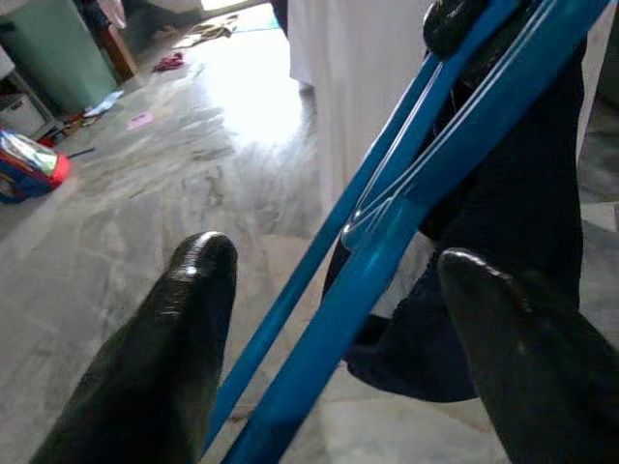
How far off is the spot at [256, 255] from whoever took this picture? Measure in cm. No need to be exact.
Close to 114 centimetres.
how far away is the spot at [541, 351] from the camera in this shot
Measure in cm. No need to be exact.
That's 6 centimetres.
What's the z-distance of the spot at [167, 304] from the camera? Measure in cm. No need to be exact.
I'd say 7 centimetres.
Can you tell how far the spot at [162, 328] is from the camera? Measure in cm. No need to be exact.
The camera is 6 centimetres from the spot at [162, 328].
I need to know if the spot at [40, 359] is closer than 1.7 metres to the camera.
yep
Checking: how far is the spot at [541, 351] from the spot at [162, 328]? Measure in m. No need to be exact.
Close to 0.06 metres.
